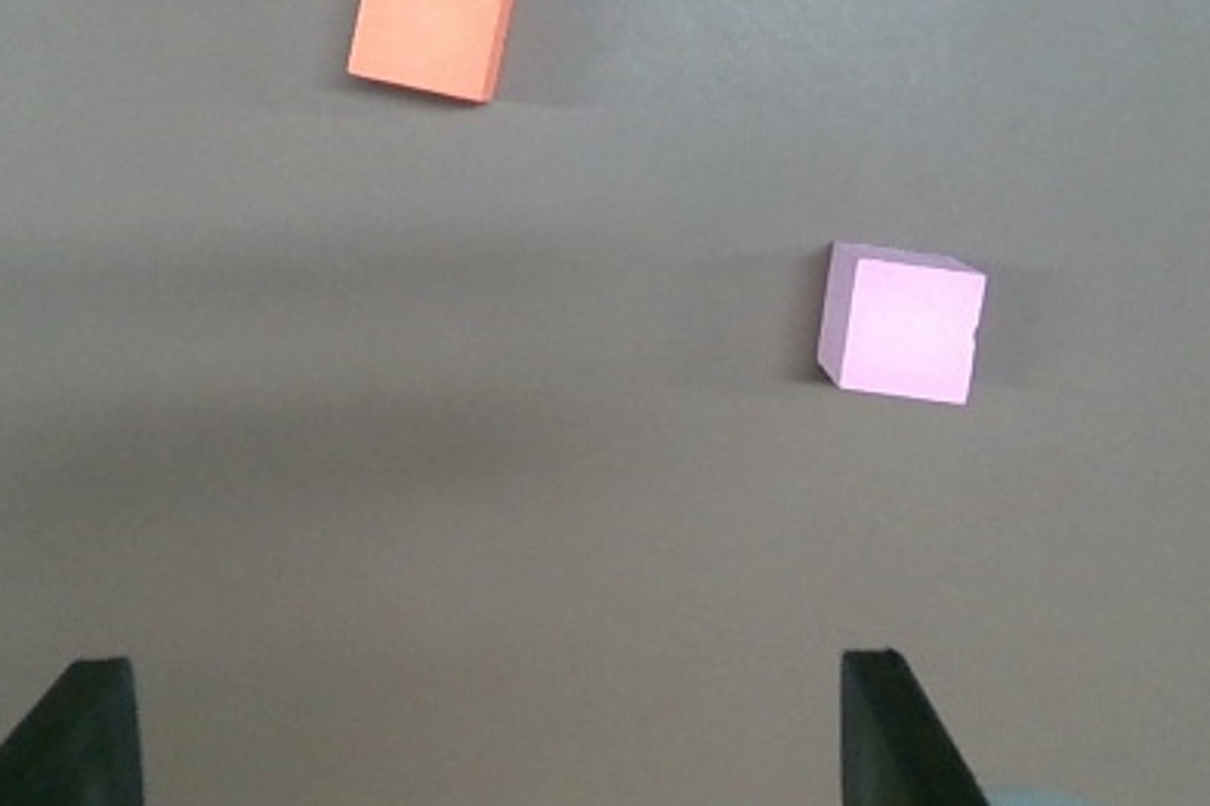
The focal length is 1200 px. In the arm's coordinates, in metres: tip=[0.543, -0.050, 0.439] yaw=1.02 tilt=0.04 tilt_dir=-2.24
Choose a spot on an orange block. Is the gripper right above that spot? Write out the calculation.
Orange block: at (430, 29)
Going straight down, the gripper lands at: (577, 254)
Offset right in the image ≈ -0.063 m
Offset up in the image ≈ 0.109 m
Image right, in the arm's axes = (cos(yaw), sin(yaw)) = (cos(1.02), sin(1.02)) = (0.523, 0.852)
Image up, in the arm's axes = (-sin(yaw), cos(yaw)) = (-0.852, 0.523)
Move = offset right × image right + offset up × image up = -0.063 × (0.523, 0.852) + 0.109 × (-0.852, 0.523) = (-0.126, 0.003) m
New position = tip + move = (0.543, -0.050) + (-0.126, 0.003) = (0.417, -0.047) m
Length of the move = √((-0.126)² + 0.003²) = 0.126 m
Lined up (within 0.02 m)? 0.126 ≥ 0.02, so no
